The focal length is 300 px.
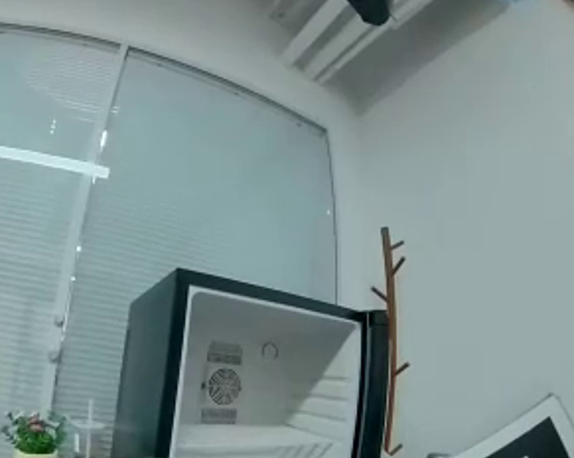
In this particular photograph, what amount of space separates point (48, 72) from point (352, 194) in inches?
58.36

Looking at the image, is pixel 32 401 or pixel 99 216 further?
pixel 99 216

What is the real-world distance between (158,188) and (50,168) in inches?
14.75

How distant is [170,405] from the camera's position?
323mm

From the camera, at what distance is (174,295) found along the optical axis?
0.385 meters

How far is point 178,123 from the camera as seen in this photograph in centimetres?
116.2

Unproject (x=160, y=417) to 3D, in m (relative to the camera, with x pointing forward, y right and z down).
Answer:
(0.309, -0.147, 0.242)

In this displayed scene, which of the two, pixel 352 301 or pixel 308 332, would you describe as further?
pixel 352 301

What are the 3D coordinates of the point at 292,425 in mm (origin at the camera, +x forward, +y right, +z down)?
(619, 46, 439)

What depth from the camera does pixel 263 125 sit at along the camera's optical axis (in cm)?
147.1

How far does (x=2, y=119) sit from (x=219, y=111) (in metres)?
0.877

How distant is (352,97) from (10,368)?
91.90 inches

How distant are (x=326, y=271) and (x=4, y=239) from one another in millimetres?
1241

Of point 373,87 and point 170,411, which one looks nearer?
point 170,411

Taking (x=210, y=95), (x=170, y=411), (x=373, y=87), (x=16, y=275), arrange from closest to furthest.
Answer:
1. (x=170, y=411)
2. (x=16, y=275)
3. (x=210, y=95)
4. (x=373, y=87)

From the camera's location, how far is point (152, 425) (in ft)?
1.037

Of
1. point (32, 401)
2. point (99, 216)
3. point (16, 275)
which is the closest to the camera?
point (32, 401)

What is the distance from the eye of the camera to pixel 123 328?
2.402 ft

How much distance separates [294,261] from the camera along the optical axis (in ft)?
4.160

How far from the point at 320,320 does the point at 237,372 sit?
228 millimetres

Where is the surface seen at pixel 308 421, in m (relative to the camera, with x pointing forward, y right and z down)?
(0.596, 0.077, 0.407)

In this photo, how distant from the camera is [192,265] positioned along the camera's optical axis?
0.960 m

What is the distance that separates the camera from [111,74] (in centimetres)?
106.3
